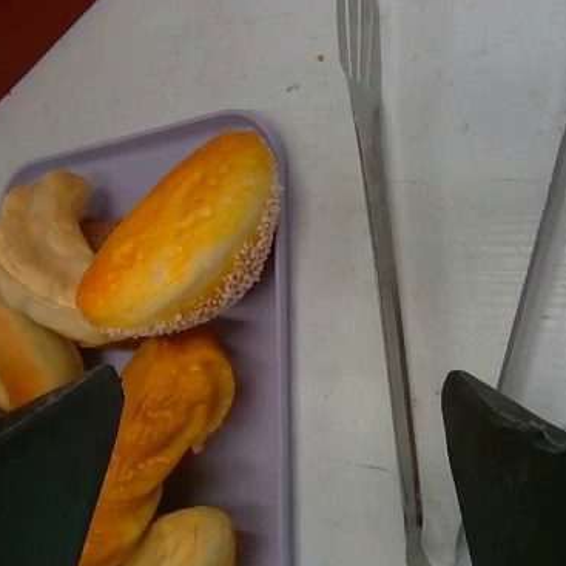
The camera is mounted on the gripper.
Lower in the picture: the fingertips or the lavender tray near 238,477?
The lavender tray near 238,477 is lower in the picture.
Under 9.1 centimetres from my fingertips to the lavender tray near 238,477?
no
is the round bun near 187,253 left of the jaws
yes
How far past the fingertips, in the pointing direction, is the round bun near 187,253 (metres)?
That'd be 0.104 metres.
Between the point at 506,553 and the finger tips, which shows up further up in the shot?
The finger tips are further up in the shot.
